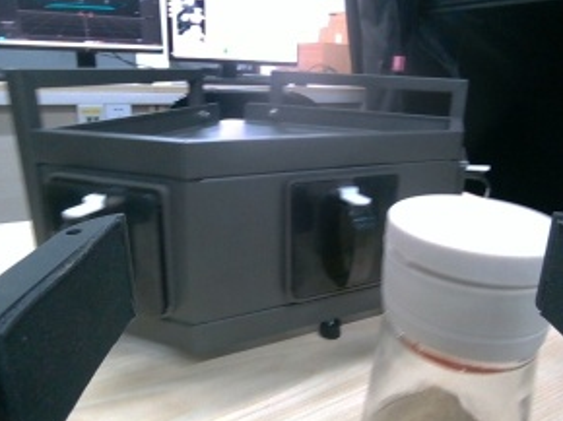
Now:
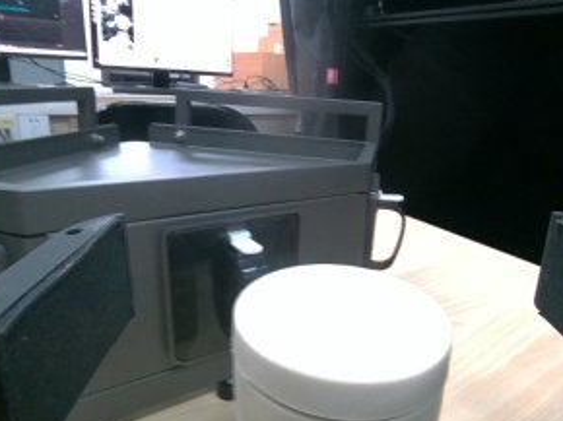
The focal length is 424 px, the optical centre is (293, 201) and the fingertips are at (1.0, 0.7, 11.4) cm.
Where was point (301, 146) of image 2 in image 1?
[392, 122]
